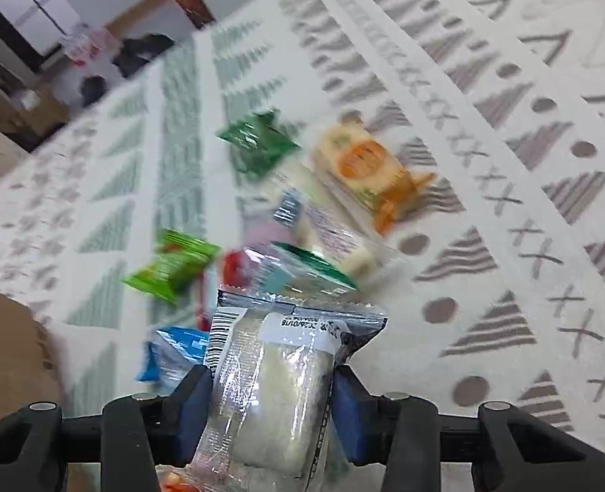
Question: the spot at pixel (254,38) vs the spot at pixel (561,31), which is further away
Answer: the spot at pixel (254,38)

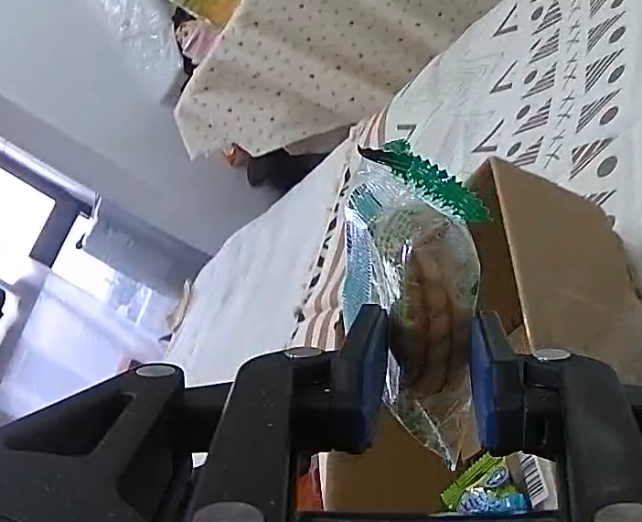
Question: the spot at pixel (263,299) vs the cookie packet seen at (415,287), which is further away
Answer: the spot at pixel (263,299)

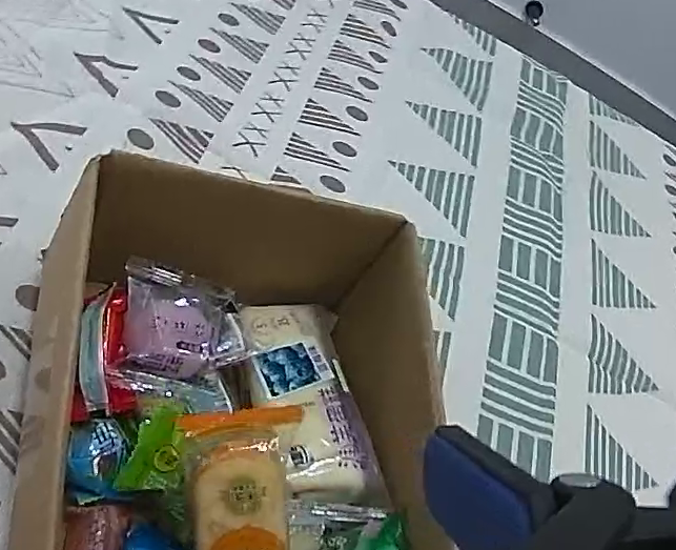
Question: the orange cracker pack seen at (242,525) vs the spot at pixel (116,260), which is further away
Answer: the spot at pixel (116,260)

